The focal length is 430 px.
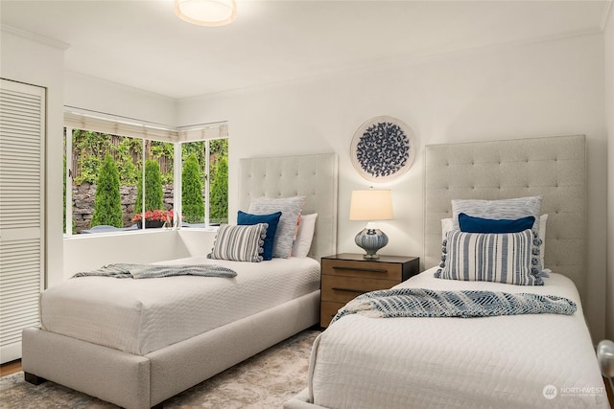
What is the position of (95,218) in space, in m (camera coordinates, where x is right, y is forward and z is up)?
(-2.24, 4.60, -0.15)

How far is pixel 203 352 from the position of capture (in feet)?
8.43

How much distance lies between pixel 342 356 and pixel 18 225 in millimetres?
2747

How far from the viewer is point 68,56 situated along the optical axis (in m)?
3.79

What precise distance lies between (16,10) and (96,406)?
2.59 m

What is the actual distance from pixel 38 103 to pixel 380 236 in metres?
2.90

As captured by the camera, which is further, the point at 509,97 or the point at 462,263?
the point at 509,97

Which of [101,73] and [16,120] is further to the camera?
[101,73]

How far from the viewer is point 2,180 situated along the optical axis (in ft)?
10.2

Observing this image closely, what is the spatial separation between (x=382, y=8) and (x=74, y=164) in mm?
3409

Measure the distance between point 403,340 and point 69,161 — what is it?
3994mm

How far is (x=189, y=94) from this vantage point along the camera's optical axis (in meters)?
5.13

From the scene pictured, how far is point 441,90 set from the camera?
3725 mm

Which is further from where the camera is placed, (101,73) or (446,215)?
(101,73)

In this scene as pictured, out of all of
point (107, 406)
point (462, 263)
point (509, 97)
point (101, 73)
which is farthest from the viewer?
point (101, 73)

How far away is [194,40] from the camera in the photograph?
11.2ft

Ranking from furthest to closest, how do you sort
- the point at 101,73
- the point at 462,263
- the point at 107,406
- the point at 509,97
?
the point at 101,73 → the point at 509,97 → the point at 462,263 → the point at 107,406

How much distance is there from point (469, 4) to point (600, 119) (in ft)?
4.35

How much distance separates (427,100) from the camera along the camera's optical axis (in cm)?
379

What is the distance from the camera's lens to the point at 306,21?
3.06 meters

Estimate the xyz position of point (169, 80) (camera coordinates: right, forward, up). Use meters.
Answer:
(-1.44, 4.55, 1.30)

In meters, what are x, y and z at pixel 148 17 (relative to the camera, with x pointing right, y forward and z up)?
(-1.09, 2.99, 1.29)

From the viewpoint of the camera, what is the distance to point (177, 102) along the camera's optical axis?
17.7 feet
